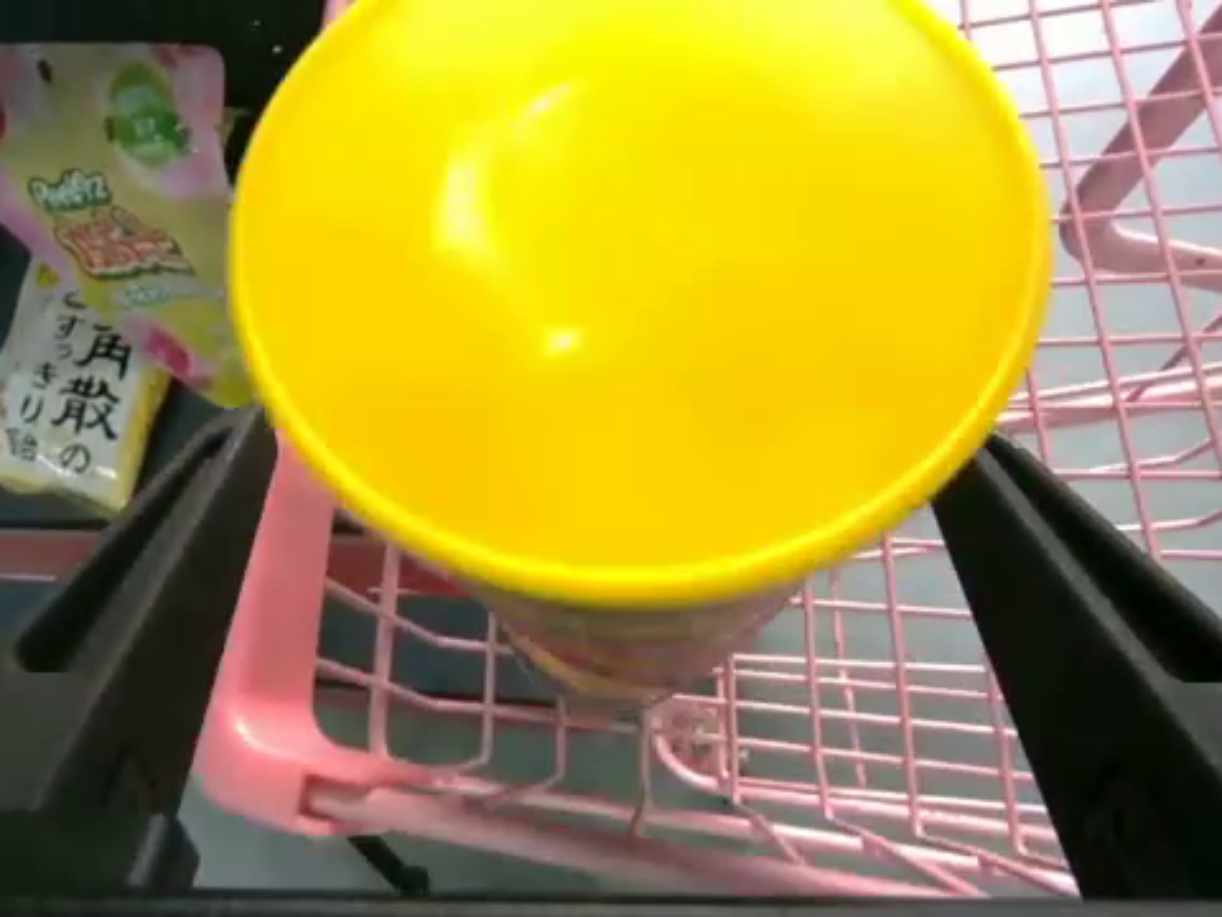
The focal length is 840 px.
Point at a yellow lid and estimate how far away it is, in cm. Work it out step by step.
Location: (635, 281)
Endpoints: (232, 301), (1047, 301)
Span in the image = 1047 - 232 = 815 px
Actual span: about 6.4 cm
Distance = focal length * actual span / span in the image = 840 * 6.4 / 815 = 6.6 cm
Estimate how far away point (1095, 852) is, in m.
0.084
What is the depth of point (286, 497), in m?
0.184
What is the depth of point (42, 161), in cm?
33.4
